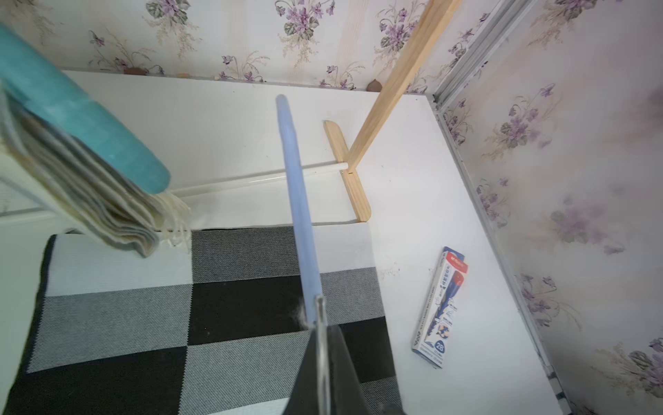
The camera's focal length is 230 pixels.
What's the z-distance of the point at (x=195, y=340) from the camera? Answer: It's roughly 12.0 in from the lens.
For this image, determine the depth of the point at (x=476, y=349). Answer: Approximately 15.9 in.
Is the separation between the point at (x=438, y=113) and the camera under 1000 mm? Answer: Yes
